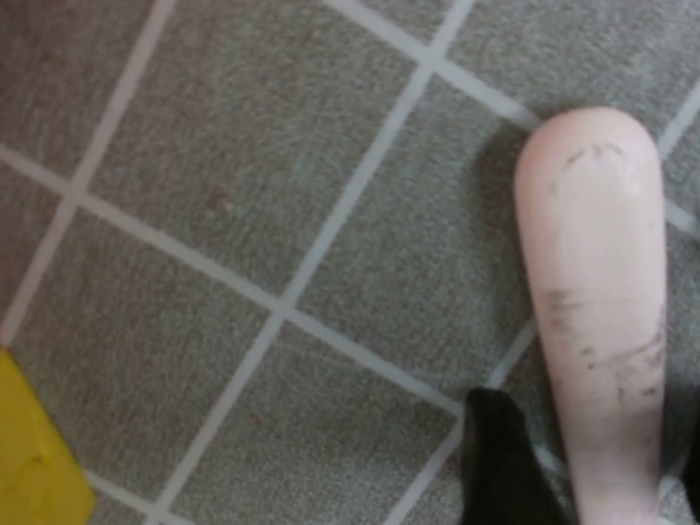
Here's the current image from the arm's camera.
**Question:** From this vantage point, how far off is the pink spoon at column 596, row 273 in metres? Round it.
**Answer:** 0.11 m.

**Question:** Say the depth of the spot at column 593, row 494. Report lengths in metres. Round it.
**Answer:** 0.12 m.

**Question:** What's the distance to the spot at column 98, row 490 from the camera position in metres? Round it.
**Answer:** 0.14 m.

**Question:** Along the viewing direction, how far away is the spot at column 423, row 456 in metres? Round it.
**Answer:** 0.13 m.

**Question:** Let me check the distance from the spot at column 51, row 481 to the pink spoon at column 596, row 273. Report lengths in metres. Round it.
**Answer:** 0.10 m.

